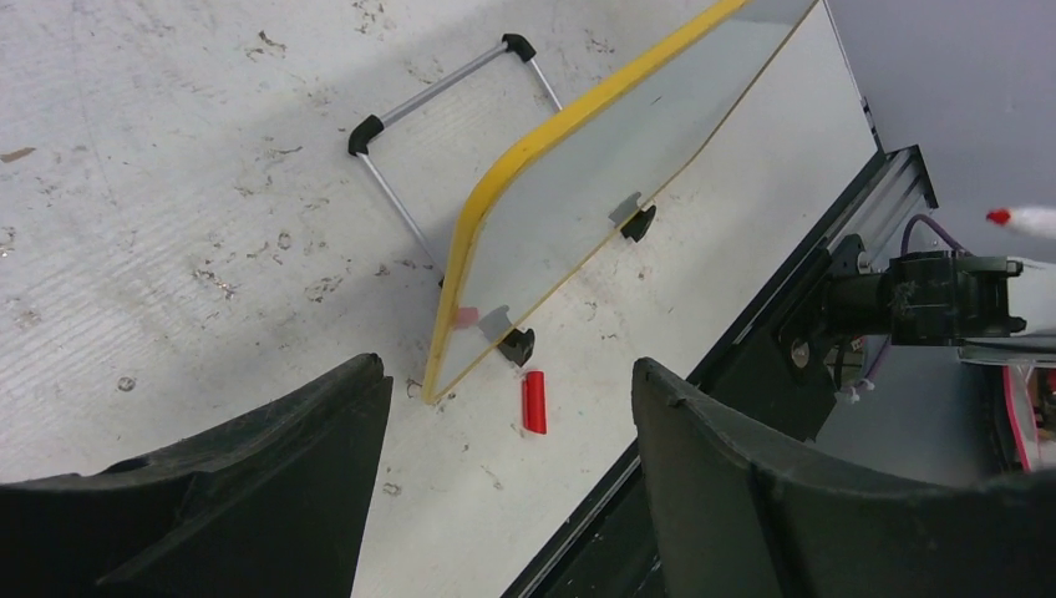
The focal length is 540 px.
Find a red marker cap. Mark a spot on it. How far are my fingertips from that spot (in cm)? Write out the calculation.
Where the fingertips would meet: at (506, 367), depth ≈ 14.9 cm
Red marker cap: at (533, 386), depth ≈ 36.1 cm
Forward = object depth - fingertip depth = 36.1 - 14.9 = 21.2 cm
Right of the fingertips ≈ 1.1 cm
Down from the fingertips ≈ 3.7 cm
Total distance = √(forward² + right² + down²) = √(21.2² + 1.1² + 3.7²) = 21.5 cm
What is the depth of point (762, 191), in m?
0.524
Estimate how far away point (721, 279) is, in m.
0.483
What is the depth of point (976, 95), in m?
0.622
